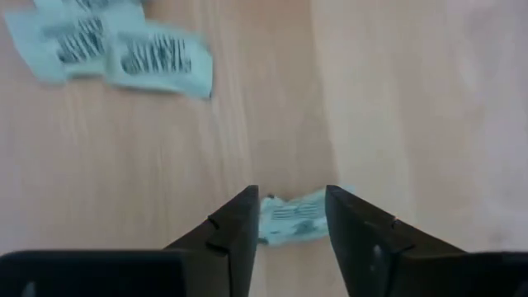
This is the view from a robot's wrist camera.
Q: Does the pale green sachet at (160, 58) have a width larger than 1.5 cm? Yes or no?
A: Yes
